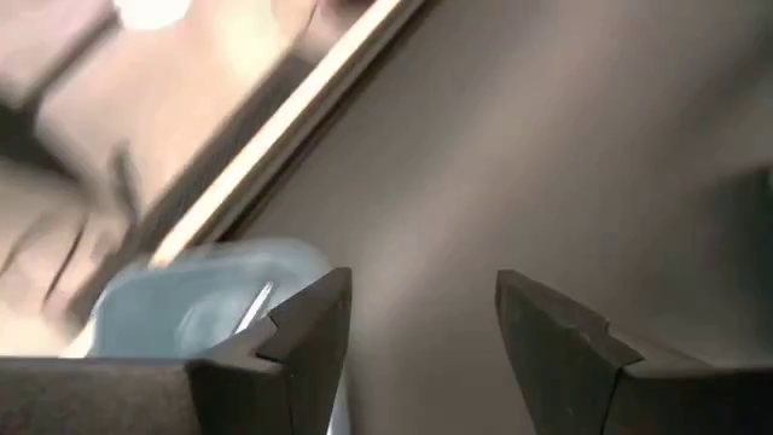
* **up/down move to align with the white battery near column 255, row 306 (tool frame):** down by 116 mm
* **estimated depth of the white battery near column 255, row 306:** 315 mm
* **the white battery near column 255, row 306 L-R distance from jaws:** left by 119 mm
